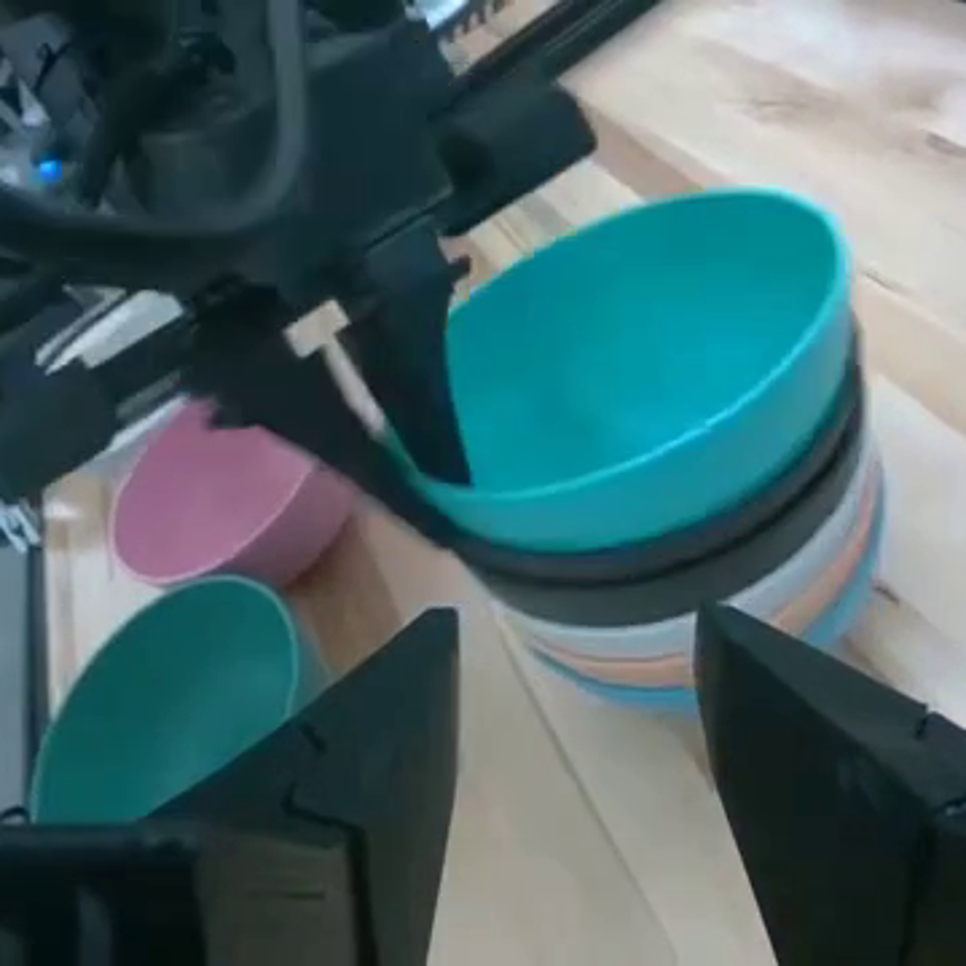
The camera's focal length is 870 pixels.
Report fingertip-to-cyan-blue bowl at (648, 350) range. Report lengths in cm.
Distance from the claw tips to the cyan-blue bowl at (648, 350) is estimated at 23.7 cm.

